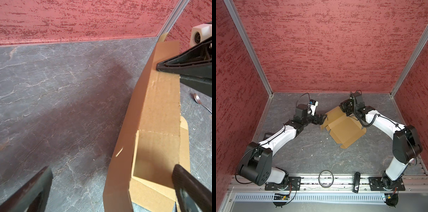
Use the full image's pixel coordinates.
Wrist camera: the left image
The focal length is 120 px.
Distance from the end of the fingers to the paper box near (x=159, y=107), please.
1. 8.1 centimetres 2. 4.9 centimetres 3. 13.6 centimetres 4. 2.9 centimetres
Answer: 1
